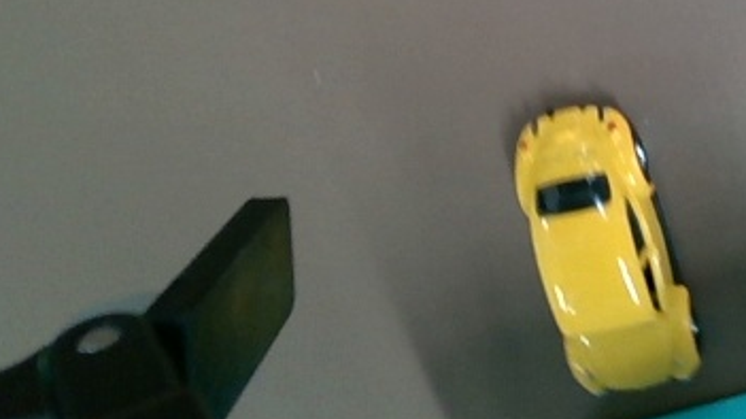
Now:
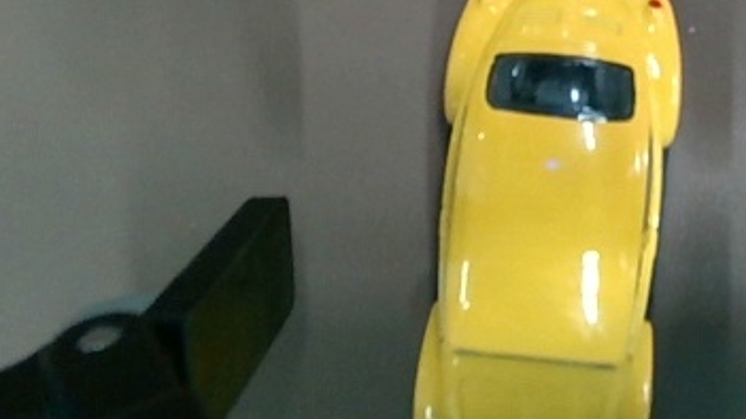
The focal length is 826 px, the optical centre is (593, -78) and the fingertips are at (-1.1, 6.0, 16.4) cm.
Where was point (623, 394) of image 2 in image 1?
[670, 330]
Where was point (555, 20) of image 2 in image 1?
[561, 156]
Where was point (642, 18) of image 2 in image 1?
[607, 136]
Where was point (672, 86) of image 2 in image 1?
[637, 166]
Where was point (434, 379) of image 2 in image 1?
[574, 350]
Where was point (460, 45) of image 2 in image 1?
[518, 180]
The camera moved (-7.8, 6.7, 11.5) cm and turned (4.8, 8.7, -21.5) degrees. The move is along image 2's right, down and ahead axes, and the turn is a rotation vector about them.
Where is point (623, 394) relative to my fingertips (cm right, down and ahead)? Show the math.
In image 1: (670, 330)
Lens distortion: small
Corrected for the turn = (670, 330) rotated by (-4.8, -8.7, 21.5) degrees = (370, 400)
Disparity in x = 370 - 623 = -253 px
Pixels from centre = 370 - 593 = -223 px
Depth = (focal length · move right - pixels from centre · move ahead) / disparity = (826 · (-7.8) - (-223) · 11.5) / (-253) = (-6442.8 - (-2564.5)) / (-253) = -3878.3 / (-253) = 15.3 cm
Right of the camera = (x - centre x) · depth / focal length = (623 - 593) · 15.3 / 826 = 0.6 cm
Down from the camera = (y - centre y) · depth / focal length = (394 - (-78)) · 15.3 / 826 = 8.7 cm
From the fingertips = (right, down, depth) - fingertips = (0.6, 8.7, 15.3) - (-1.1, 6.0, 16.4) = (1.7, 2.7, -1.1) cm
If I closed now, would that point be between the fingertips? no
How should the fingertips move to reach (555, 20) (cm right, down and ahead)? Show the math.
In image 1: (561, 156)
Lens distortion: small
Corrected for the turn = (561, 156) rotated by (-4.8, -8.7, 21.5) degrees = (332, 185)
Disparity in x = 332 - 555 = -223 px
Pixels from centre = 332 - 593 = -261 px
Depth = (focal length · move right - pixels from centre · move ahead) / disparity = (826 · (-7.8) - (-261) · 11.5) / (-223) = (-6442.8 - (-3001.5)) / (-223) = -3441.3 / (-223) = 15.4 cm
Right of the camera = (x - centre x) · depth / focal length = (555 - 593) · 15.4 / 826 = -0.7 cm
Down from the camera = (y - centre y) · depth / focal length = (20 - (-78)) · 15.4 / 826 = 1.8 cm
From the fingertips = (right, down, depth) - fingertips = (-0.7, 1.8, 15.4) - (-1.1, 6.0, 16.4) = (0.4, -4.2, -1.0) cm
If I closed now, would that point be between the fingertips? no
